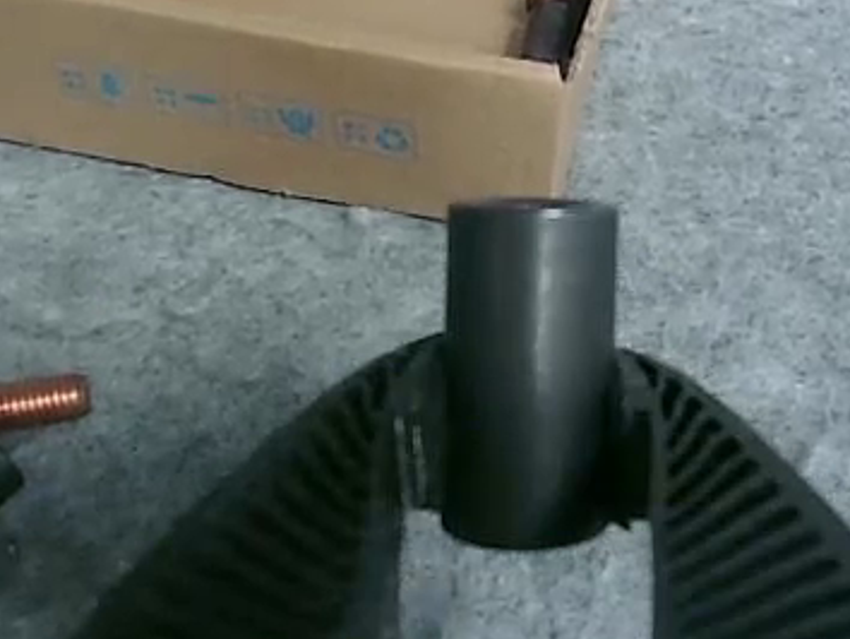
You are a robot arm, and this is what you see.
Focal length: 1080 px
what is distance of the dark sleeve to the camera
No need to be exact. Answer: 115 millimetres
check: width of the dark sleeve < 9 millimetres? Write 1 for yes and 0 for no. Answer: 0
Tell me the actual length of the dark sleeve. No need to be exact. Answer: 37 millimetres
